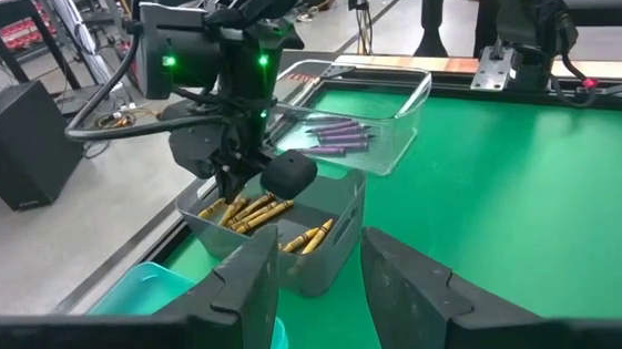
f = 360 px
The straight-line distance between the gripper tips and the yellow-gold crayon seen at x=308, y=235 is 13.0 inches.
